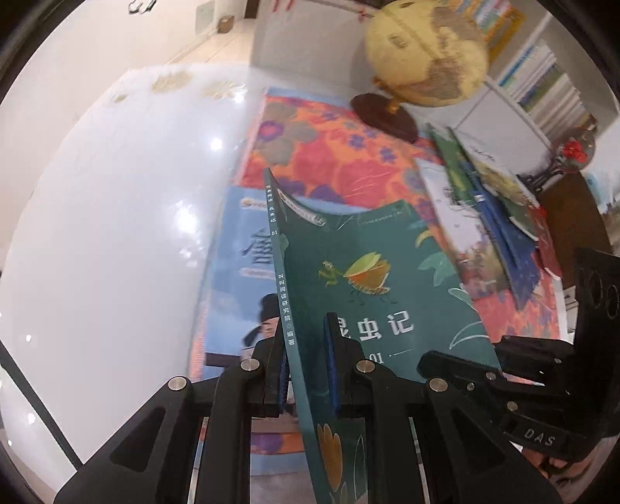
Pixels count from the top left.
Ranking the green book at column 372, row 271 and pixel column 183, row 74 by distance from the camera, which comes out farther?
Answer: pixel column 183, row 74
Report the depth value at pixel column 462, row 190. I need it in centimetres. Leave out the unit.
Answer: 31.6
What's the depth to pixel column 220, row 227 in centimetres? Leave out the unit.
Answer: 19.6
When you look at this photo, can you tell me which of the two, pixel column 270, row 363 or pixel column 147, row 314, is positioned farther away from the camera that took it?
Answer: pixel column 147, row 314
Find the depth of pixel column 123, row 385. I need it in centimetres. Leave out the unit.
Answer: 13.6
